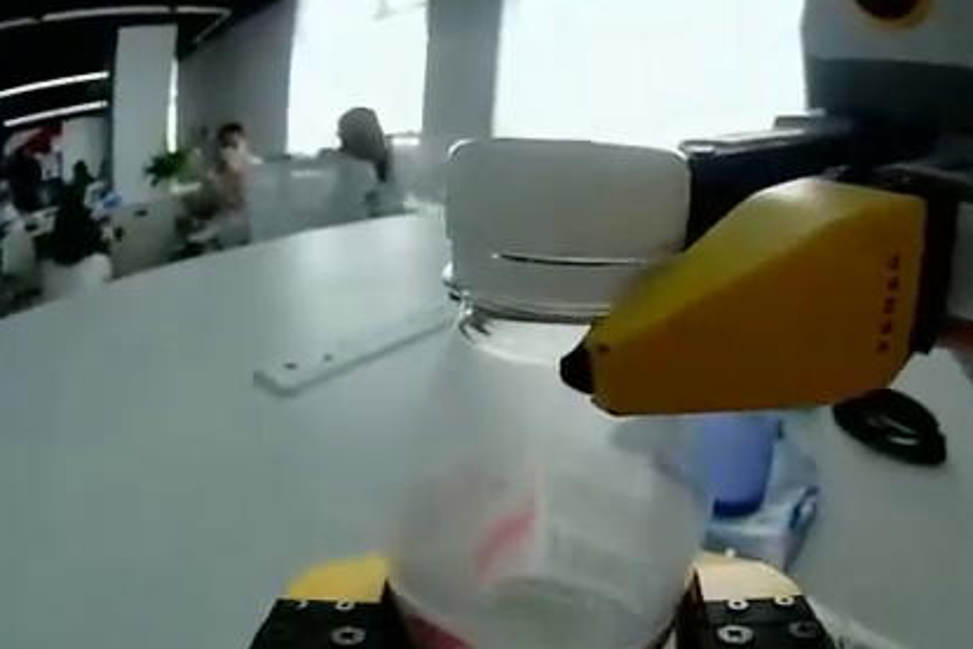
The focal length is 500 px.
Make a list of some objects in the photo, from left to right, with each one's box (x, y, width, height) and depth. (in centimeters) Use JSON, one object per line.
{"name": "green potted plant", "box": [145, 148, 45, 39], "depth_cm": 247.2}
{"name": "white power strip", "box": [253, 300, 202, 98], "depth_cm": 36.3}
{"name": "black tape roll", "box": [832, 389, 115, 77], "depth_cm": 32.1}

